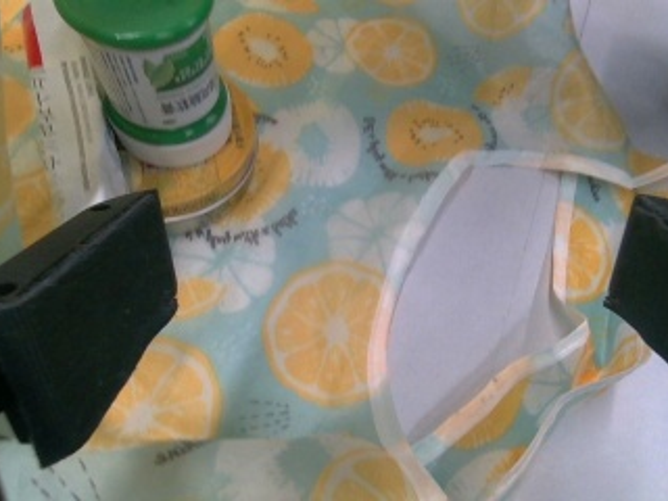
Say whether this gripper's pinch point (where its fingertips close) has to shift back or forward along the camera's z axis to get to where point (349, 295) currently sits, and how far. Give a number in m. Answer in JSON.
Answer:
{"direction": "forward", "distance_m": 0.064}

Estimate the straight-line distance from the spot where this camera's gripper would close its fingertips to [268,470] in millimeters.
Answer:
65

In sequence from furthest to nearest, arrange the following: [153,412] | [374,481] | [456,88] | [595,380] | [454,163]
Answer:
1. [456,88]
2. [454,163]
3. [595,380]
4. [153,412]
5. [374,481]

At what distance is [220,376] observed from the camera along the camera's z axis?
154 mm

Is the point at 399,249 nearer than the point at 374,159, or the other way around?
the point at 399,249

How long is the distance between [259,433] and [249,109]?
0.387 ft

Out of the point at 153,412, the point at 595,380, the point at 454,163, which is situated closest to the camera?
the point at 153,412

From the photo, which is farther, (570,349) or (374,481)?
(570,349)

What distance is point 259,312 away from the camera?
0.546 feet

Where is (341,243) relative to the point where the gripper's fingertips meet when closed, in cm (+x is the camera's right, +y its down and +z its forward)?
(-0.8, 0.2, 7.4)

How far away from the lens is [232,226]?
0.18 metres

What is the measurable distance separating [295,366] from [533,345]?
94mm

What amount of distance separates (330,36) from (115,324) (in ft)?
0.67

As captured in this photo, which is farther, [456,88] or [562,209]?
[456,88]

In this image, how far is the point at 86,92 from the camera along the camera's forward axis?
0.481 feet

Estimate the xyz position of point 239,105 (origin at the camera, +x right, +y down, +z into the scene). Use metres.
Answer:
(-0.037, -0.056, 0.178)

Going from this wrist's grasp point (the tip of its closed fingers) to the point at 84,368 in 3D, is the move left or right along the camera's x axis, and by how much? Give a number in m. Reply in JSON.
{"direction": "left", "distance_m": 0.047}

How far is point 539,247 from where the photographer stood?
0.643 ft

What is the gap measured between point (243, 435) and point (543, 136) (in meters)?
0.18

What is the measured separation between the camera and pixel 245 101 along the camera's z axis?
0.589 feet

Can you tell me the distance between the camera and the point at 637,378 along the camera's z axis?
175 millimetres

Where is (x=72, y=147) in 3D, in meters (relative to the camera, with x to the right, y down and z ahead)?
(-0.078, -0.031, 0.139)

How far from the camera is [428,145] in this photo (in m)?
0.21

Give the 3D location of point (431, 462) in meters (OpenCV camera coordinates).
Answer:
(0.033, 0.072, 0.152)

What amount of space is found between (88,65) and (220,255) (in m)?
0.07

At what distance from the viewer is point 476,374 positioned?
168 millimetres

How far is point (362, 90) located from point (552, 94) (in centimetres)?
9.1
